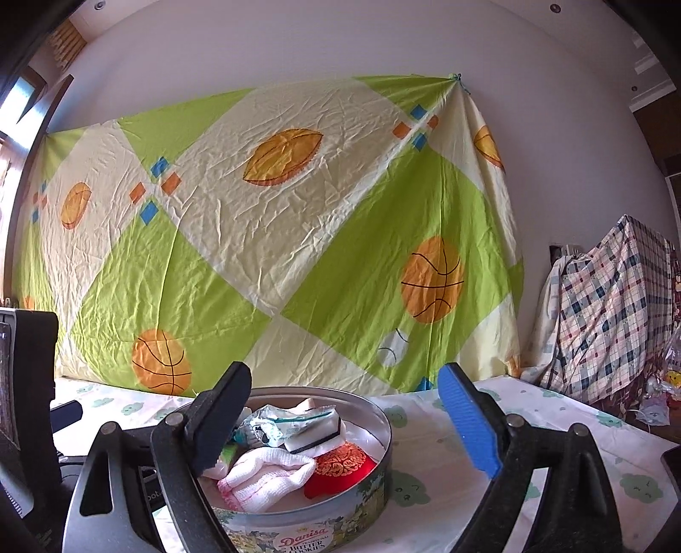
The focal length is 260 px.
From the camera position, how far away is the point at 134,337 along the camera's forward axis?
1.288 feet

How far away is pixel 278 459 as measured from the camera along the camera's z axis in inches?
7.75

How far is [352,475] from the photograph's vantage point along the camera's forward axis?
0.658ft

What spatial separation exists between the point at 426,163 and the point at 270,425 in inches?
20.75

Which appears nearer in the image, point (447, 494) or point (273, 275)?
point (447, 494)

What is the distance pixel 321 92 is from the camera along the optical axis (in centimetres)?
43.9

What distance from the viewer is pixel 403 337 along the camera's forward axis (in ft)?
1.548

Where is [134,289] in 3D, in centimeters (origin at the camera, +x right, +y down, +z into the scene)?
(-40.7, -0.7, 38.9)

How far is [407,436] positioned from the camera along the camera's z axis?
1.053 feet

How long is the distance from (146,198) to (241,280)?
0.920 ft

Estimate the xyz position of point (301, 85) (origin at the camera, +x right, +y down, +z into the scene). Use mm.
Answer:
(-93, -453, 433)

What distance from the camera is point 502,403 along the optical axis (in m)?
0.359

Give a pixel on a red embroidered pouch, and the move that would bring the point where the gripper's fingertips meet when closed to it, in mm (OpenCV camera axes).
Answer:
(340,467), offset (-4, 127, 77)

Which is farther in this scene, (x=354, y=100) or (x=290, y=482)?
(x=354, y=100)

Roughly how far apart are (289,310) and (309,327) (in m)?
0.048

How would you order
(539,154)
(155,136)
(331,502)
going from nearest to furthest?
(331,502), (155,136), (539,154)

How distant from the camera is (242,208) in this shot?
1.378 feet

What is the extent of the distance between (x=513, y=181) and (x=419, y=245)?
0.324m
